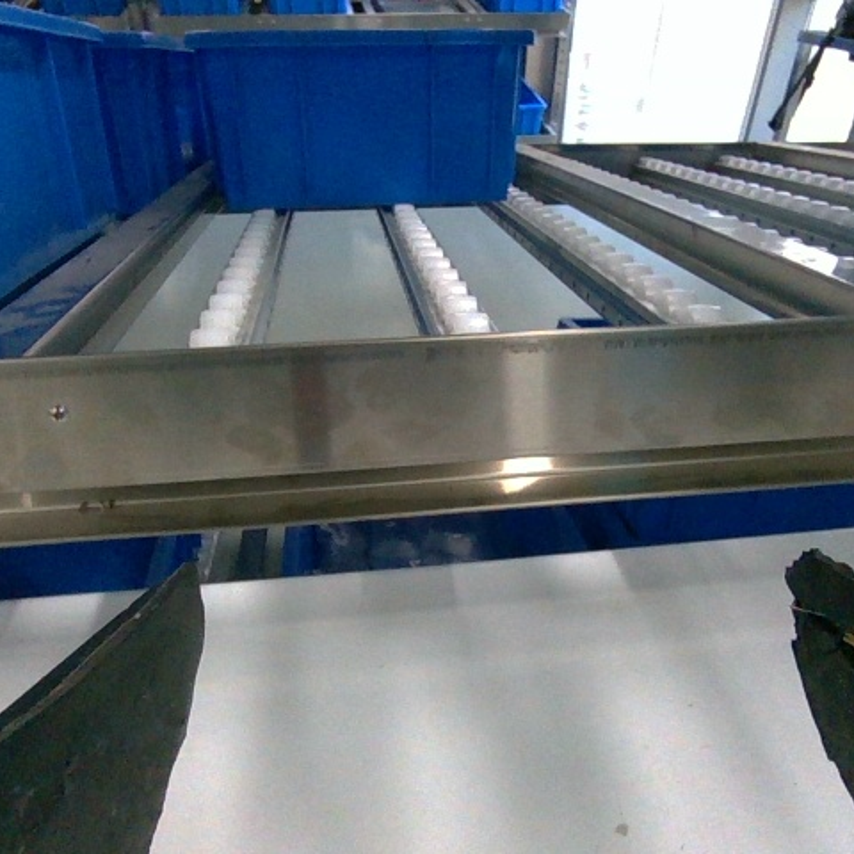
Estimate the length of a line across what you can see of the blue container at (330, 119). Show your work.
True size ≈ 31.7 cm
Endpoints: (208, 122), (512, 117)
Size in pixels = √((512 - 208)² + (122 - 117)²) = 304 px
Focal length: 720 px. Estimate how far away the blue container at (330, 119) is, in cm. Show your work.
Distance from the camera = focal length × true size / size in pixels = 720 × 31.7 / 304 = 75.1 cm
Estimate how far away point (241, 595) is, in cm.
43.3
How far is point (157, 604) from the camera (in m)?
0.089
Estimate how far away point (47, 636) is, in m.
0.406
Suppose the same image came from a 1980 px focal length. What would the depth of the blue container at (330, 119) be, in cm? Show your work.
Distance from the camera = focal length × true size / size in pixels = 1980 × 31.7 / 304 = 206.5 cm
